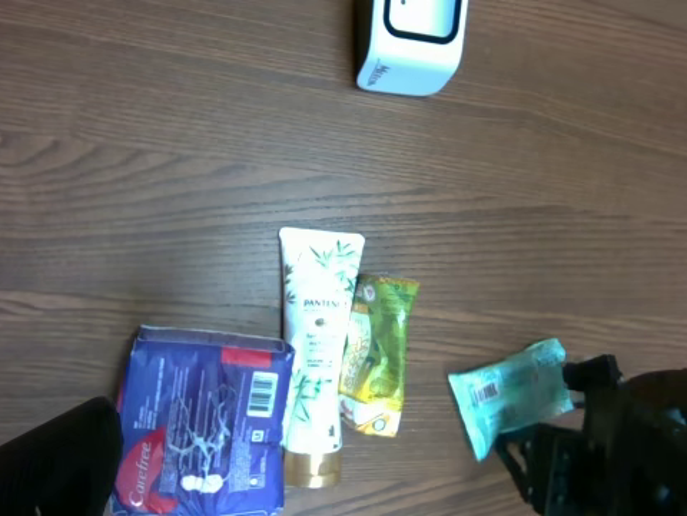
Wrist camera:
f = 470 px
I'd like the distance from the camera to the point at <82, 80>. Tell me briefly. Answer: 387 mm from the camera.
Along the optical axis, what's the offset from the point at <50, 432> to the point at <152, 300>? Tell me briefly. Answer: Around 310 mm, I think.
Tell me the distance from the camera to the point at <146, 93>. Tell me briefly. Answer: 400 mm or so.
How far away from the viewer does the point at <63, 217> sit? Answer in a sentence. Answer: Its depth is about 375 mm.
